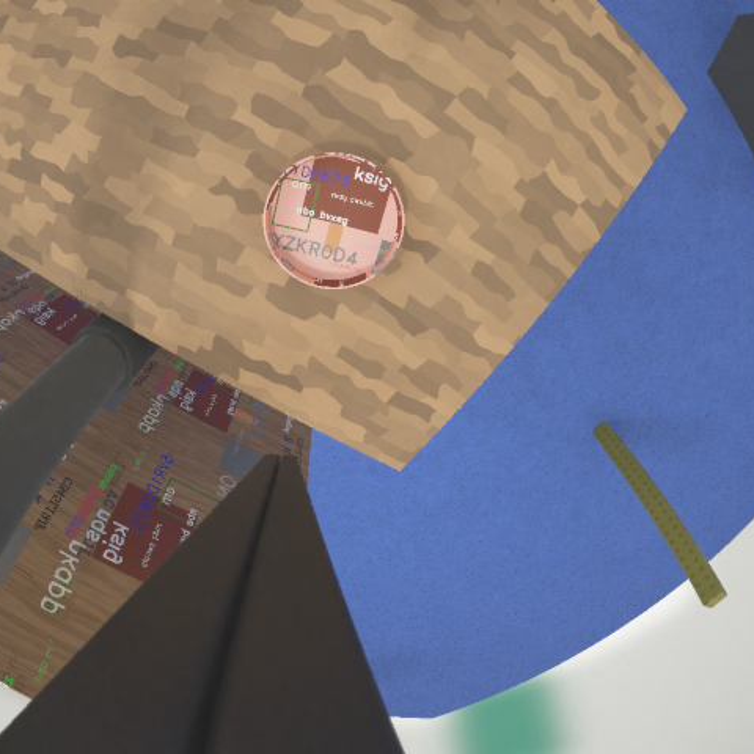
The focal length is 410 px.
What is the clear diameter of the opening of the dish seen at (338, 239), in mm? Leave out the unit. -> 125
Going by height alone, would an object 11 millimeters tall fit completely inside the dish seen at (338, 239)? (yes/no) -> Yes.
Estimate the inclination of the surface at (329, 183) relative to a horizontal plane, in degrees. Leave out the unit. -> 0
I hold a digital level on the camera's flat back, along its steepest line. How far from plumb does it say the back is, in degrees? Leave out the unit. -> 60
